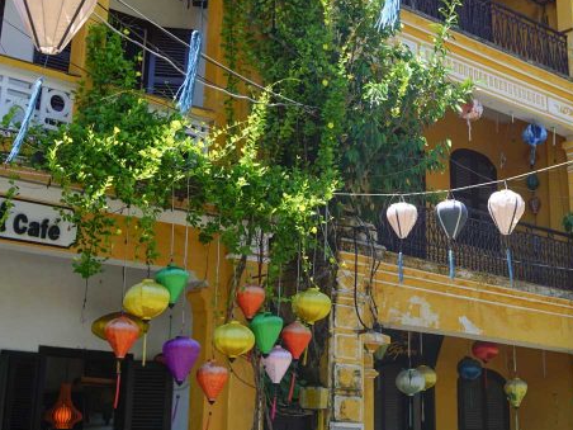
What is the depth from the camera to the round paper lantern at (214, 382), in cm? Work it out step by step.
Opposite edges: (210, 360), (210, 403)
Real size across the view ≈ 35.4 cm
Apparent size = 403 − 360 = 43 px
Focal length ≈ 1070 px
Depth = focal length × real size ÷ apparent size = 1070 × 35.4 ÷ 43 = 880.9 cm
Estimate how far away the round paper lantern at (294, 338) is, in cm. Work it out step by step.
Opposite edges: (296, 320), (296, 360)
Real size across the view ≈ 34.3 cm
Apparent size = 360 − 320 = 40 px
Depth = focal length × real size ÷ apparent size = 1070 × 34.3 ÷ 40 = 917.5 cm
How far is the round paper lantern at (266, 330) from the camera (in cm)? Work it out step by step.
Opposite edges: (266, 312), (266, 354)
Real size across the view ≈ 35.1 cm
Apparent size = 354 − 312 = 42 px
Depth = focal length × real size ÷ apparent size = 1070 × 35.1 ÷ 42 = 894.2 cm
